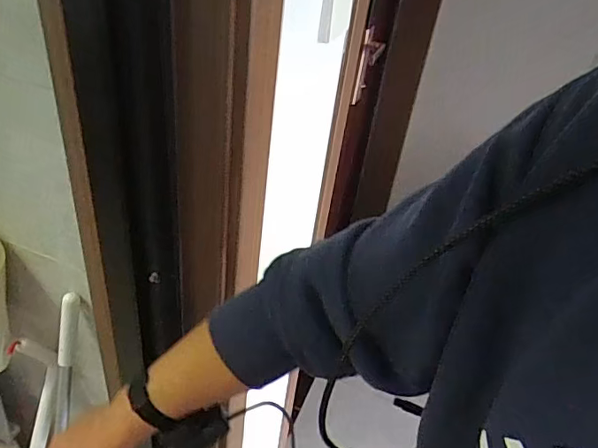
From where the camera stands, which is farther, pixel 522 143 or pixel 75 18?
pixel 75 18

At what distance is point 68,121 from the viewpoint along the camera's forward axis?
1.692 ft

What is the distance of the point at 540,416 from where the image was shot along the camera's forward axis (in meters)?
0.223

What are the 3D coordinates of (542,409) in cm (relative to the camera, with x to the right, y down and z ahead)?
(10.5, 8.0, 22.2)

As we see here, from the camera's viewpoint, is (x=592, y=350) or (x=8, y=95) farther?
(x=8, y=95)

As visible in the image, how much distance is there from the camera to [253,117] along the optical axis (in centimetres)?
77.2

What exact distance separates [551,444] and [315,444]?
1067 millimetres

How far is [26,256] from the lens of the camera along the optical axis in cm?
80.2

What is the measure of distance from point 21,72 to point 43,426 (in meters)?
0.698

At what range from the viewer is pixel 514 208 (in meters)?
0.235

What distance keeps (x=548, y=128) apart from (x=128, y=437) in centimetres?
44.4

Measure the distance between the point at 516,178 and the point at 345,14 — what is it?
51.5 cm

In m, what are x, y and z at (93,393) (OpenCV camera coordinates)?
(-0.420, 0.346, 0.992)

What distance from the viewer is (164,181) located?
1.970 feet

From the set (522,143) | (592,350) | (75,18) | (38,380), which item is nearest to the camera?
(592,350)

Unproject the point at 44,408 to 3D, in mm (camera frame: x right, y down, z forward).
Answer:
(-488, 354, 928)

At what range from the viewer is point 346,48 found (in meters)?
0.740

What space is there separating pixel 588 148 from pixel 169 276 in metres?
0.547

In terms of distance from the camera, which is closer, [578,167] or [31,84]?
[578,167]

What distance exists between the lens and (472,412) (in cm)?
28.8

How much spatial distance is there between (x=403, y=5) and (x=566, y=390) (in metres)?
1.540

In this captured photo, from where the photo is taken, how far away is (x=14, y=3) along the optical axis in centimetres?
52.8

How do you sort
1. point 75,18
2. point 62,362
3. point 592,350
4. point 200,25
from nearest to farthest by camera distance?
point 592,350 < point 75,18 < point 200,25 < point 62,362
